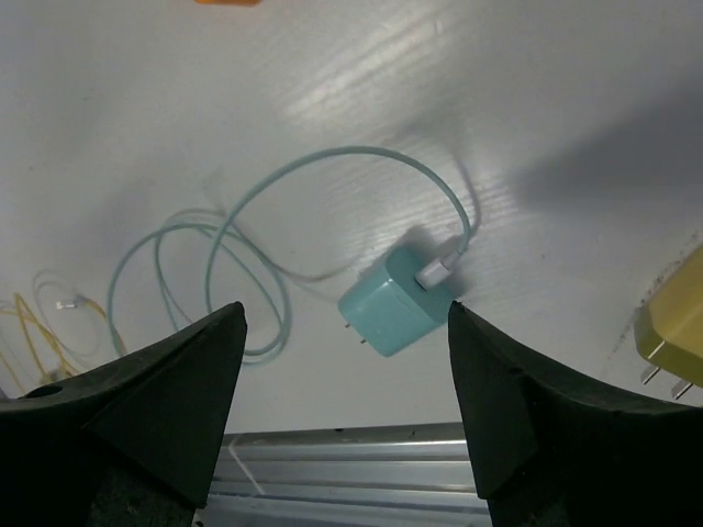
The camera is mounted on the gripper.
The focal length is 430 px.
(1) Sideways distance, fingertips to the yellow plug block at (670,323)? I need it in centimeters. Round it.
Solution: 12 right
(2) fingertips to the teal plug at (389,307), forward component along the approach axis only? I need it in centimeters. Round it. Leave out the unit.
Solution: 3
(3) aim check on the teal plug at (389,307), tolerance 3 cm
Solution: No.
